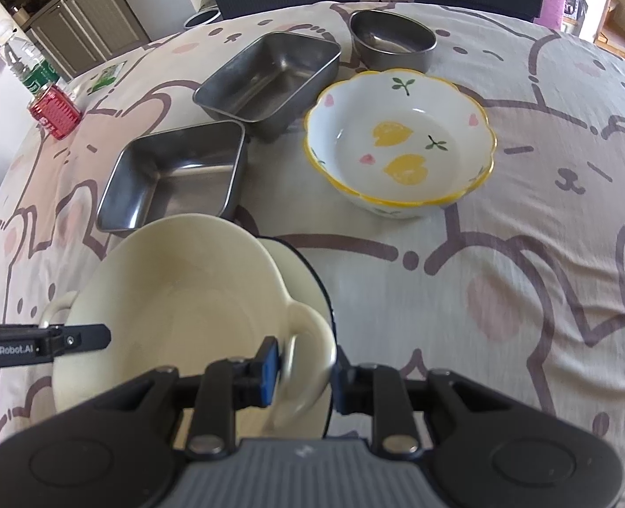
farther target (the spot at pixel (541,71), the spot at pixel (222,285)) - The spot at pixel (541,71)
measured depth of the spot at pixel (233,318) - 18 centimeters
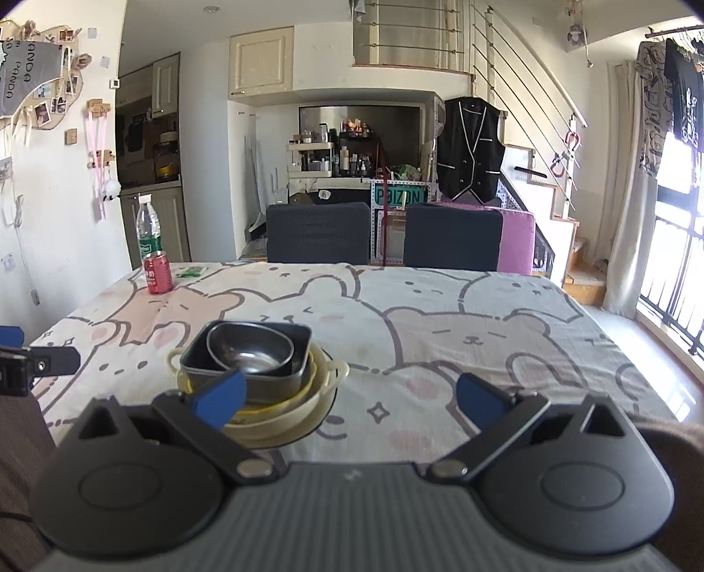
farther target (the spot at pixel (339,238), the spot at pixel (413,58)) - The spot at pixel (413,58)
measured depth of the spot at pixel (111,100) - 93 centimeters
